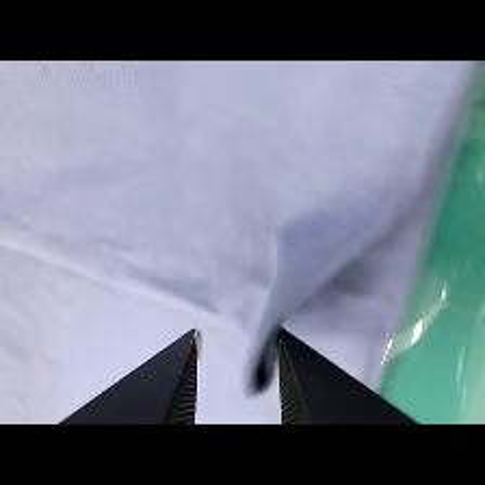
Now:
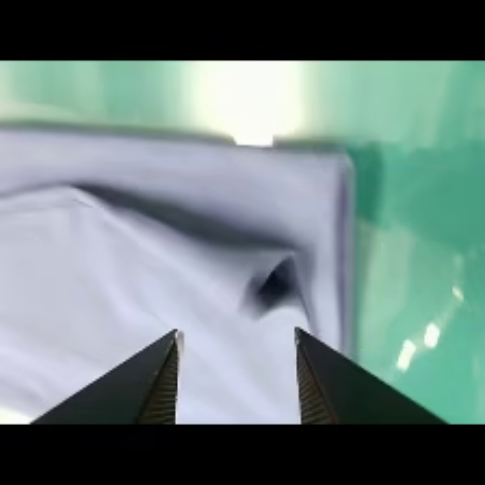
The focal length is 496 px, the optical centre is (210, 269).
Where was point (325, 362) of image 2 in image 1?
on the gripper
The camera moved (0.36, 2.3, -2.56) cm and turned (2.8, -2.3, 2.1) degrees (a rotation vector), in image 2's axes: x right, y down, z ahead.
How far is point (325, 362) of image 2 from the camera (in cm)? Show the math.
In image 1: it moves with the camera, so can't triangulate
Depth ~ 14.2 cm
